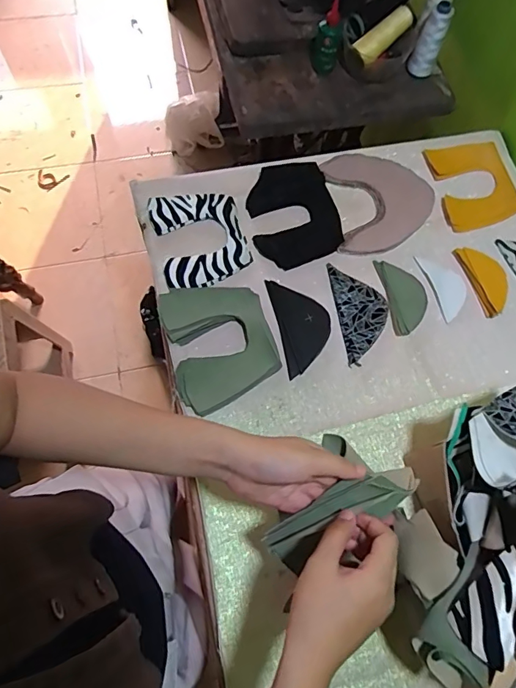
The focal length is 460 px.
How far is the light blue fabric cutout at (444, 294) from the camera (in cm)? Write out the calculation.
Opposite edges: (415, 256), (448, 323)
Actual size ≈ 10.8 cm
Size in pixels = √((448 - 415)² + (323 - 256)²) = 75 px
Distance = focal length × actual size / size in pixels = 460 × 10.8 / 75 = 66.2 cm
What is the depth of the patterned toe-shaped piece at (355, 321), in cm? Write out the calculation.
Opposite edges: (334, 267), (358, 366)
Actual size ≈ 14.4 cm
Size in pixels = √((358 - 334)² + (366 - 267)²) = 102 px
Distance = focal length × actual size / size in pixels = 460 × 14.4 / 102 = 64.9 cm
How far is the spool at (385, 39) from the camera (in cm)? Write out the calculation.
Opposite edges: (358, 56), (412, 13)
Actual size ≈ 11.8 cm
Size in pixels = √((412 - 358)² + (56 - 13)²) = 69 px
Distance = focal length × actual size / size in pixels = 460 × 11.8 / 69 = 78.7 cm
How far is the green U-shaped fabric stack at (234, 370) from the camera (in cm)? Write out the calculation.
Opposite edges: (172, 290), (206, 416)
Actual size ≈ 17.3 cm
Size in pixels = √((206 - 172)² + (416 - 290)²) = 131 px
Distance = focal length × actual size / size in pixels = 460 × 17.3 / 131 = 60.7 cm
